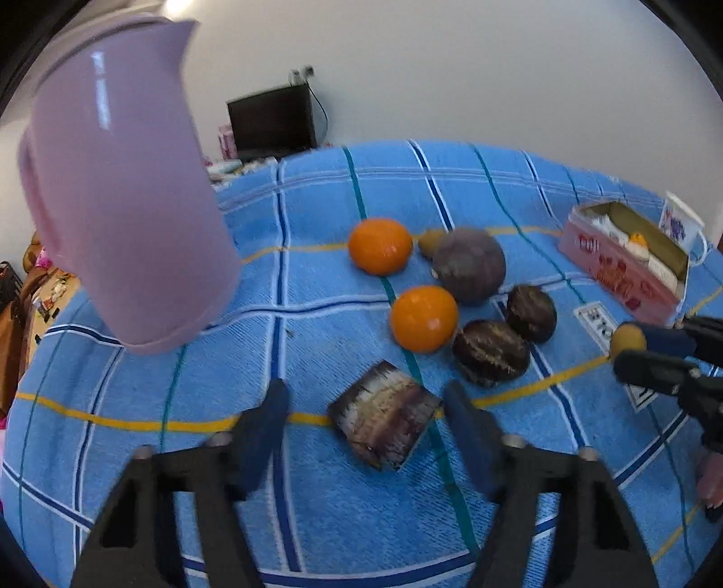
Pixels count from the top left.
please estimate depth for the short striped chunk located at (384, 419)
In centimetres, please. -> 9.9cm.
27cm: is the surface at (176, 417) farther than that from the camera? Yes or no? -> No.
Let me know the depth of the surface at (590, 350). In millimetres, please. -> 143mm.
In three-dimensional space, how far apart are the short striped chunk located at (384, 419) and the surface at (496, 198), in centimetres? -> 26.8cm.
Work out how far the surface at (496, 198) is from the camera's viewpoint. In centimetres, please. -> 26.2cm.
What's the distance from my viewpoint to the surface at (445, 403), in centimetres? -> 10.5cm.
